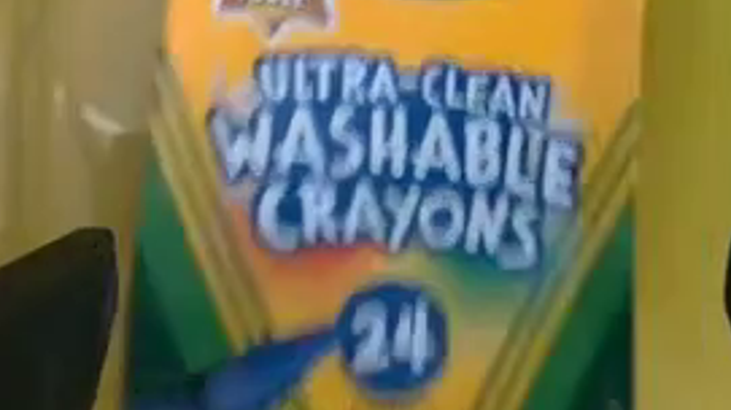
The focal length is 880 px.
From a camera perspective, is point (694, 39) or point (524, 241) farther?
point (694, 39)

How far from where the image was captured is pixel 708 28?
0.499ft

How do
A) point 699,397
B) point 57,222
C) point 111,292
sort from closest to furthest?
point 111,292 → point 57,222 → point 699,397

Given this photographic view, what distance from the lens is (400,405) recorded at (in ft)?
0.40

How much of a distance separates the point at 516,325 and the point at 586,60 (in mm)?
40

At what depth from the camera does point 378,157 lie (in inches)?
4.83

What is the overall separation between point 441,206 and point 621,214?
0.03 meters

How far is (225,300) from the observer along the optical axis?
119 mm

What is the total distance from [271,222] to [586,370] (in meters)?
0.05

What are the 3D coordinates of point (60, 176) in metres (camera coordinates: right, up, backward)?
(-0.051, 0.005, -0.146)

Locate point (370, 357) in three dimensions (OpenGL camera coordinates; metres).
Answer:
(0.001, -0.021, -0.123)

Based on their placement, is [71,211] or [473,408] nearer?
[473,408]

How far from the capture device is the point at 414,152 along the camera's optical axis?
0.406ft

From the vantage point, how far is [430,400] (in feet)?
0.41

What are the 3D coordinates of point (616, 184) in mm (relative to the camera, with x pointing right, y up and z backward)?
(37, 3, -130)

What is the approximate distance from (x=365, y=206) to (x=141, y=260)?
31mm

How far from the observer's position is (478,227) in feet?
0.41

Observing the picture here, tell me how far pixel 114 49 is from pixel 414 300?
68 millimetres

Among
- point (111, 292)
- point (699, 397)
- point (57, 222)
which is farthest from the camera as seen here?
point (699, 397)

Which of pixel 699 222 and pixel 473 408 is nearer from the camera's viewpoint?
pixel 473 408

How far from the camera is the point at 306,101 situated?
12.0cm

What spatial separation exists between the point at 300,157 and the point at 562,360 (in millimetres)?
47

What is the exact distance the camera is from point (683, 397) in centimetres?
16.8
